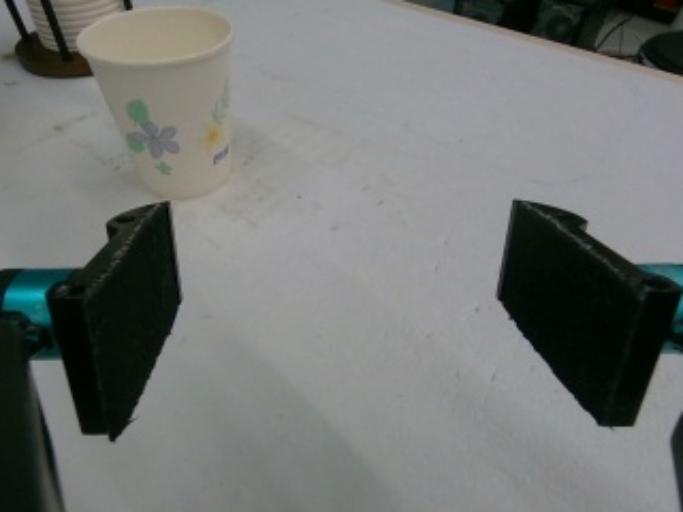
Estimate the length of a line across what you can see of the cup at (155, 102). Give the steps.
True span ≈ 5.7 cm
Edge pixels: (107, 102), (229, 102)
Span in the image = 229 - 107 = 122 px
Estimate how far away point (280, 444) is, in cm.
16.1
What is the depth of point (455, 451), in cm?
15.9
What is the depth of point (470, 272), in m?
0.218
